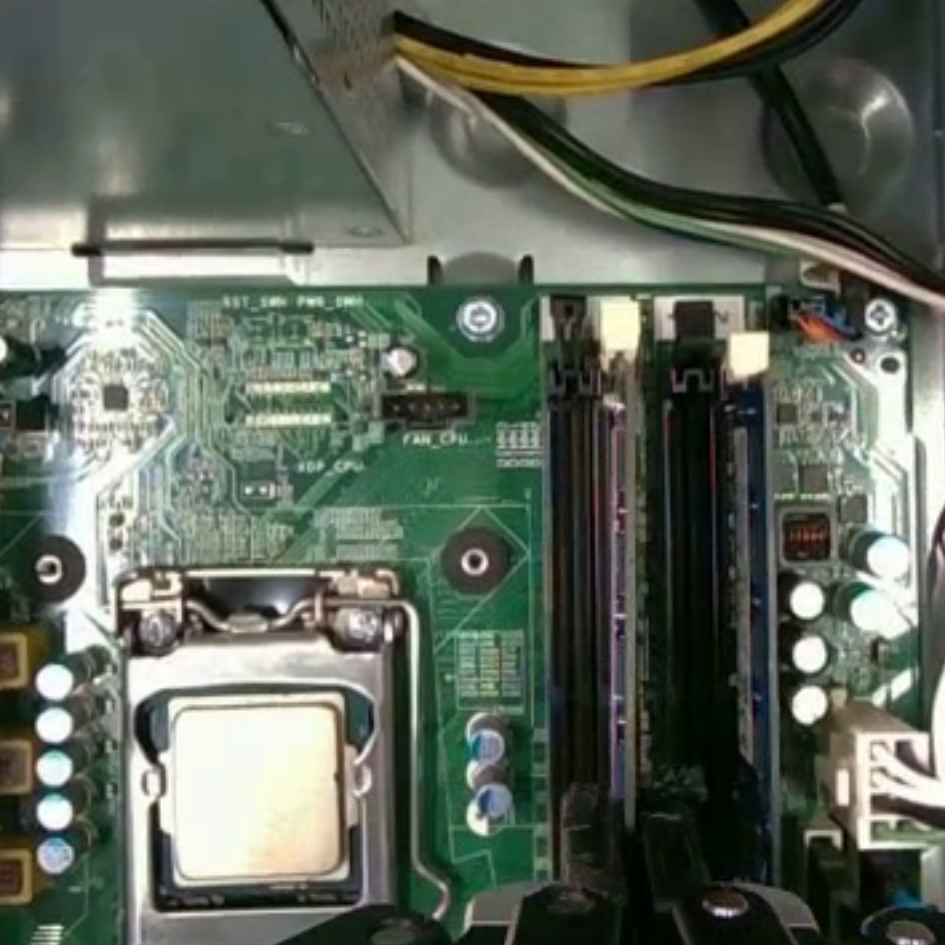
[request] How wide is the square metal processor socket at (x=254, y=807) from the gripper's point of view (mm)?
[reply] Somewhere near 31mm.
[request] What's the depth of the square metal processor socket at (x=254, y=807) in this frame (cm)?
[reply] The camera is 18.2cm from the square metal processor socket at (x=254, y=807).
